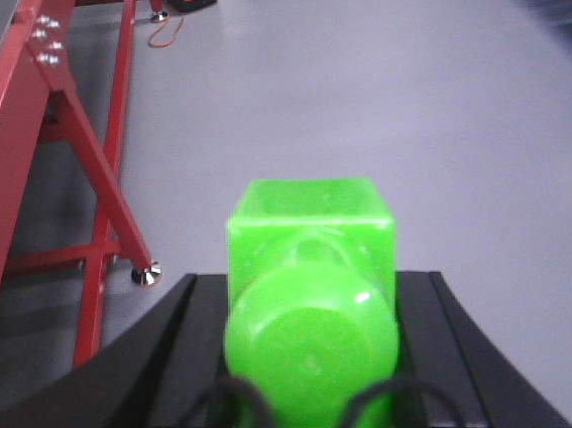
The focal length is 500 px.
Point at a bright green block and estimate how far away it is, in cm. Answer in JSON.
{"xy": [312, 334], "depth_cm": 8.1}
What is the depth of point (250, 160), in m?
1.641
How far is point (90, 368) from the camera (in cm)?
8.2
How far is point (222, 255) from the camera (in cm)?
138.4
